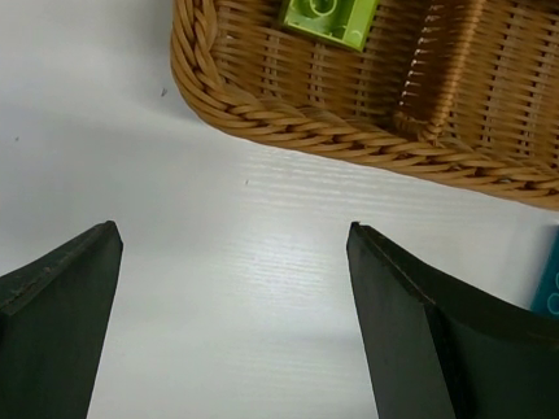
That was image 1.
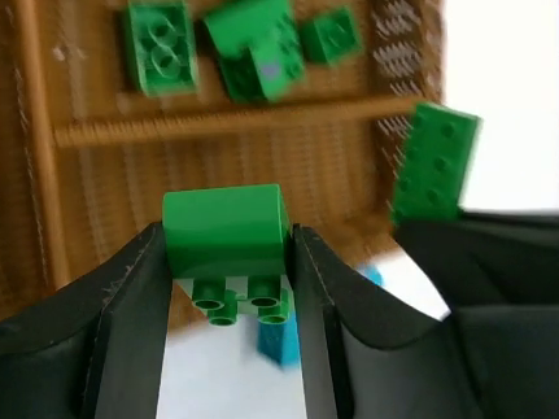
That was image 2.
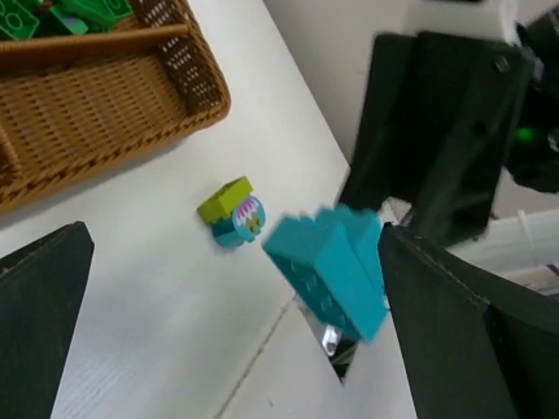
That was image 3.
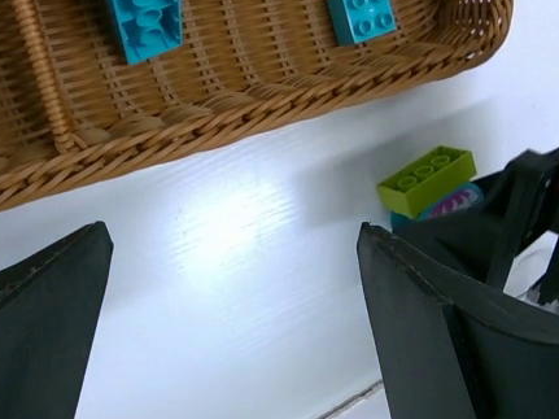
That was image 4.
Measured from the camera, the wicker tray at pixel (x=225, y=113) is 25.0 centimeters away.
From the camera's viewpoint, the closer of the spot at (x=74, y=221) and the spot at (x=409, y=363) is the spot at (x=409, y=363).
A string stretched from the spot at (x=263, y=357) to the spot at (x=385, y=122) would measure 18.6 centimeters.
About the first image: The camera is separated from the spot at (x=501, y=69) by 28.8 centimeters.
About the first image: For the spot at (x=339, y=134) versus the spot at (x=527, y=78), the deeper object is the spot at (x=527, y=78).
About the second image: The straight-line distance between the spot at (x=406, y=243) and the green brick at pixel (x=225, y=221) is 13.9 centimeters.
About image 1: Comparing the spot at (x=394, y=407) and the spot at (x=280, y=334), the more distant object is the spot at (x=280, y=334).
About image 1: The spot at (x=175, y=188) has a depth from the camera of 28.1 centimeters.
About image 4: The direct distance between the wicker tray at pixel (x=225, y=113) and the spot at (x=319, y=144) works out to 10.7 centimeters.
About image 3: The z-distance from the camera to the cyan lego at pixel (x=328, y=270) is 20.8 centimeters.
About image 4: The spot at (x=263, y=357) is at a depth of 36.3 centimeters.
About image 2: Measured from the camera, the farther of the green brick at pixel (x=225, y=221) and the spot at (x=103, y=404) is the green brick at pixel (x=225, y=221).
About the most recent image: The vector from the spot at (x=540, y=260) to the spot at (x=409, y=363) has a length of 40.1 centimeters.
